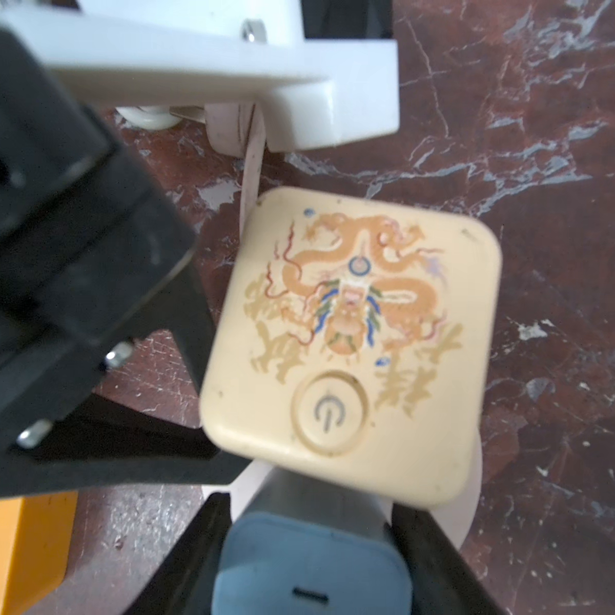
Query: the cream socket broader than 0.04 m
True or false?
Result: true
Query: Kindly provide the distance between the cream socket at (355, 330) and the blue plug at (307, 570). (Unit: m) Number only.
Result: 0.049
